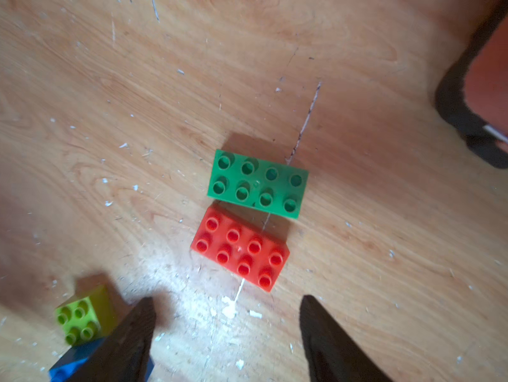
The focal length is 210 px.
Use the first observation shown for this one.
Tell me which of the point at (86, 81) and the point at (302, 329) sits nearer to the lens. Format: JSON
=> {"answer": "point at (302, 329)"}
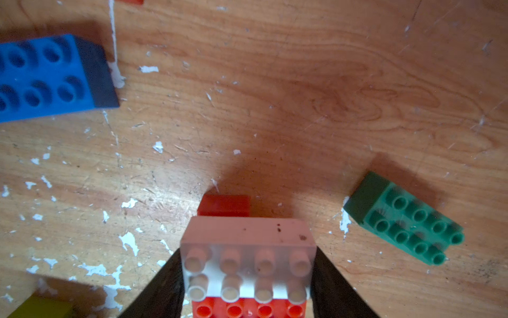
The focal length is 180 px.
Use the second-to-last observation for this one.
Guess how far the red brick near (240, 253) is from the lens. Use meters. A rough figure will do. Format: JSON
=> {"answer_m": 0.15}
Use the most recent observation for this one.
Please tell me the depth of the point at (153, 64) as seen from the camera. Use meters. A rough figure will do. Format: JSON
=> {"answer_m": 0.11}
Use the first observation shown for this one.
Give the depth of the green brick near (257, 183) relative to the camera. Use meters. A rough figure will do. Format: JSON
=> {"answer_m": 0.15}
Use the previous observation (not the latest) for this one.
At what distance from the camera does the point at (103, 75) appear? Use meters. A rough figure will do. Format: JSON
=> {"answer_m": 0.16}
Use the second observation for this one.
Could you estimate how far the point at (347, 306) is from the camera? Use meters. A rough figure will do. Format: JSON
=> {"answer_m": 0.06}
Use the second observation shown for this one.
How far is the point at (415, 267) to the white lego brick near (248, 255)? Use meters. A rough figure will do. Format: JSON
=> {"answer_m": 0.16}
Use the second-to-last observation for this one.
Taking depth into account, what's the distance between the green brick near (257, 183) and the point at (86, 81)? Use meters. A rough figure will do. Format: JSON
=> {"answer_m": 0.16}
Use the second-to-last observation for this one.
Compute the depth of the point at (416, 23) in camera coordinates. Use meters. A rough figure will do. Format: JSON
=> {"answer_m": 0.16}
